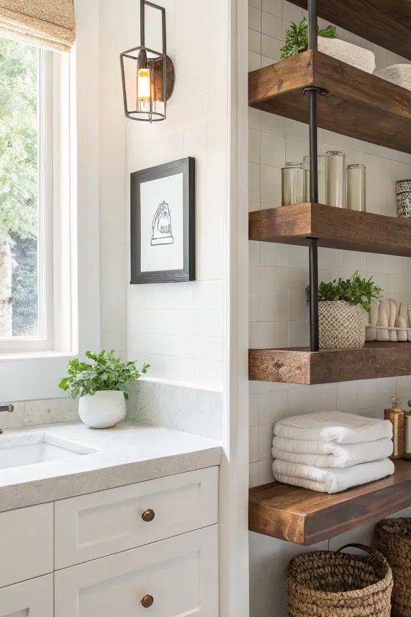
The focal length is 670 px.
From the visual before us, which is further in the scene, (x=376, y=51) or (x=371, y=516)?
(x=376, y=51)

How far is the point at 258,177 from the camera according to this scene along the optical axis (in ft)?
6.47

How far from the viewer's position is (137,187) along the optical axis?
217 centimetres

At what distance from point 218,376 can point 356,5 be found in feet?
4.09

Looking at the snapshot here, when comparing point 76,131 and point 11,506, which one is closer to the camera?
point 11,506

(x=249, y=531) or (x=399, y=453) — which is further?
(x=399, y=453)

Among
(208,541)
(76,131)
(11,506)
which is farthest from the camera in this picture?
(76,131)

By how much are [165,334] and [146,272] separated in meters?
0.21

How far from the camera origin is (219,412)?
1.82 m

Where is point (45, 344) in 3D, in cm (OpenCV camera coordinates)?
(-50, 11, 214)

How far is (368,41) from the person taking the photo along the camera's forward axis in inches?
93.2

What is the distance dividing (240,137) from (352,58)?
1.36ft

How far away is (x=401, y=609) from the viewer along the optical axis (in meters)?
2.21

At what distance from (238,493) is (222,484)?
49 millimetres

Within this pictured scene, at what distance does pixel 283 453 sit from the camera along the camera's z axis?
194 cm

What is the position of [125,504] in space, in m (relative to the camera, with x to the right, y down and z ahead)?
(-0.18, 0.46, 1.57)

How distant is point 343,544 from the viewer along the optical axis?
7.47 ft

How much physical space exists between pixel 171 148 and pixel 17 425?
93 centimetres

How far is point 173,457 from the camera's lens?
65.4 inches

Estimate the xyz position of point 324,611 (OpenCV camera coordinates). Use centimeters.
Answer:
(33, 83, 182)

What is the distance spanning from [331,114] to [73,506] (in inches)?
51.9

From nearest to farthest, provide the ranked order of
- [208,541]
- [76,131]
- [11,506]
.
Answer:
[11,506] → [208,541] → [76,131]

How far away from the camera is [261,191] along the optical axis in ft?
6.48
